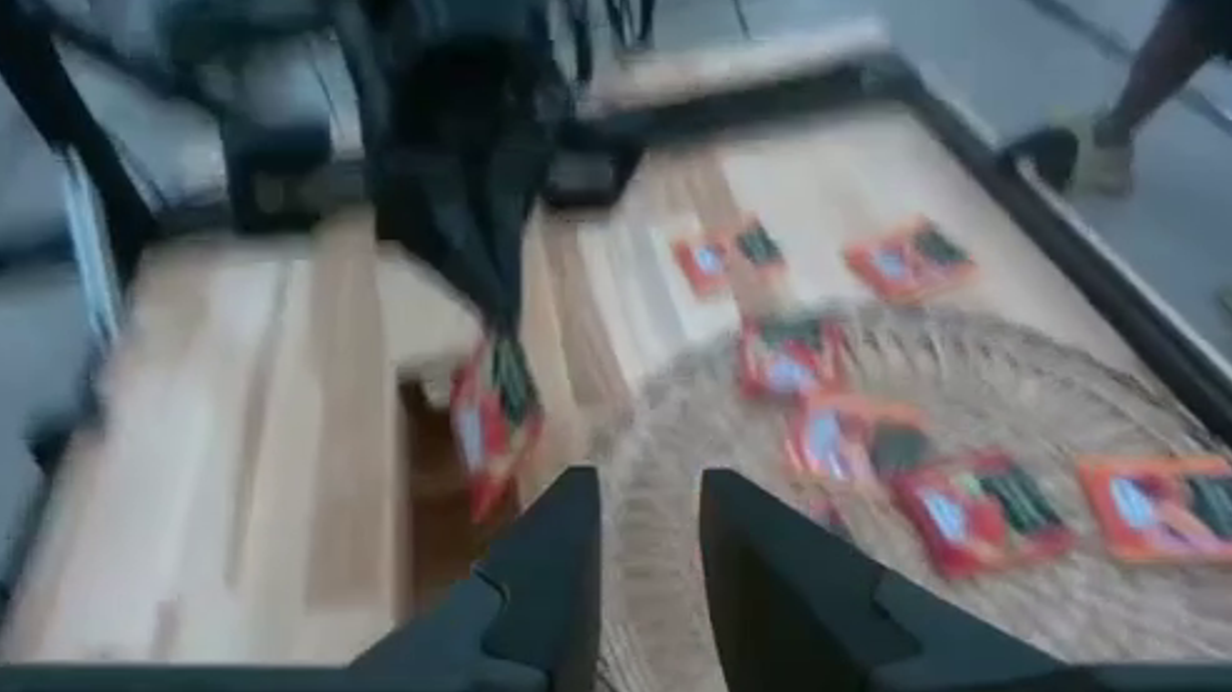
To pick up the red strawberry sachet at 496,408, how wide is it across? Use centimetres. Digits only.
3.6
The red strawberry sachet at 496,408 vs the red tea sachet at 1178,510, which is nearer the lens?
red strawberry sachet
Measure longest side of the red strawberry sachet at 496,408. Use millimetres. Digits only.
63
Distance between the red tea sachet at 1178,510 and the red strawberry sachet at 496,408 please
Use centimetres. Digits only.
36.5
